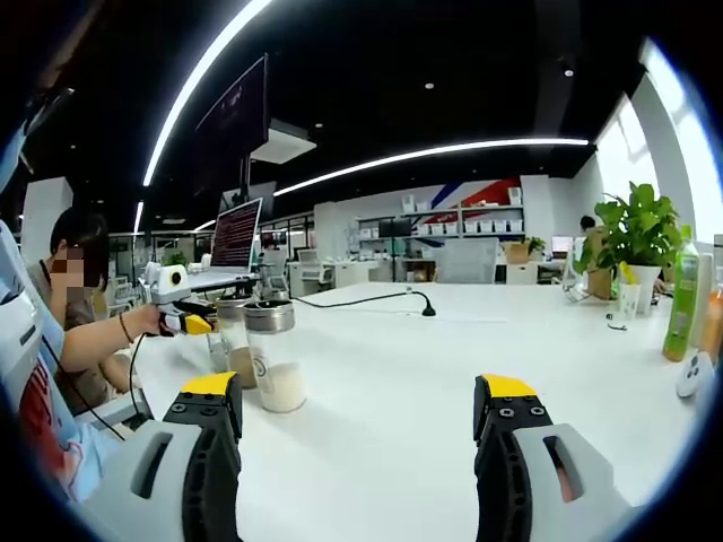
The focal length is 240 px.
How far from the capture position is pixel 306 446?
0.171m

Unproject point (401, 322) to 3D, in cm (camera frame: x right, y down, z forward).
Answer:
(10.4, 12.6, 56.3)

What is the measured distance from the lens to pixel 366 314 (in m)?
0.662

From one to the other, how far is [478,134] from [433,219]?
7.936 feet

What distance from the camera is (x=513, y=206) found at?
4.056 meters

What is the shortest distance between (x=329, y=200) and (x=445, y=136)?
3.428 m

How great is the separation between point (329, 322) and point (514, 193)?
513.3 centimetres

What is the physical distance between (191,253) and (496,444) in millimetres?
6108

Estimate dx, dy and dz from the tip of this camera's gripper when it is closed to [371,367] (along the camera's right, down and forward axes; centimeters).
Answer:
(0.7, 9.2, 21.2)

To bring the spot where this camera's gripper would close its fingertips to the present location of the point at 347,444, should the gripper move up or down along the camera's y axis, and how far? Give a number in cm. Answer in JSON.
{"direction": "down", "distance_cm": 10.4}

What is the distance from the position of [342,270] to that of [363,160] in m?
2.043

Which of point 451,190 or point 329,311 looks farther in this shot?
point 451,190

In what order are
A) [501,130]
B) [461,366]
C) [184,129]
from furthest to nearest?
1. [501,130]
2. [184,129]
3. [461,366]

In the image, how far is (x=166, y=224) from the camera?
4.272 metres

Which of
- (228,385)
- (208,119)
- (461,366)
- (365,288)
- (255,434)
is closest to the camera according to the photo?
(228,385)

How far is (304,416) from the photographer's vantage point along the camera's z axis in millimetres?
220

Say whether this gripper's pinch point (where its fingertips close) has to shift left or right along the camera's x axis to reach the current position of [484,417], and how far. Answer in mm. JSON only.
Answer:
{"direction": "right", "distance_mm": 41}

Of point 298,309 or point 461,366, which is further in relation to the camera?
point 298,309

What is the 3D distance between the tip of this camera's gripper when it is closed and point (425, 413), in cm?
14.3

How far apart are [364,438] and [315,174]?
470.8cm

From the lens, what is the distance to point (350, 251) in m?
5.950

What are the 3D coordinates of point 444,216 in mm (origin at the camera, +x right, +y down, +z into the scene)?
(1928, -1221, 5021)

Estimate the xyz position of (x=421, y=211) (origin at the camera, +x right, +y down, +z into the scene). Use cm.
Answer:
(145.1, -135.2, 522.8)

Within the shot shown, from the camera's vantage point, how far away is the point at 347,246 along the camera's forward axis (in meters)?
5.950

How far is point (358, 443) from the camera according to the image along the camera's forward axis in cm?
17.7

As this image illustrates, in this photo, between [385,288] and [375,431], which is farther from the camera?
[385,288]

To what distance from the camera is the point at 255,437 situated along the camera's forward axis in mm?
174
